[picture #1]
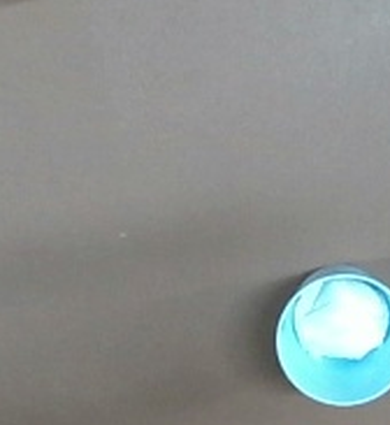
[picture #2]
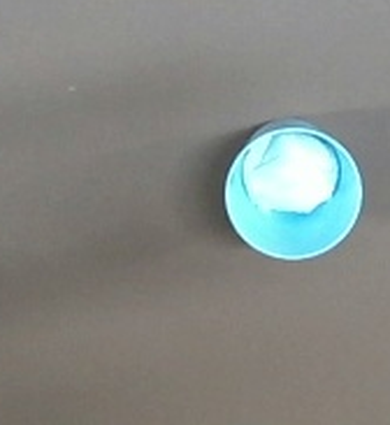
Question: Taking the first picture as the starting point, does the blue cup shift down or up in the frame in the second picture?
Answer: up

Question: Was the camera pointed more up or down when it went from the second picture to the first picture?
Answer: up

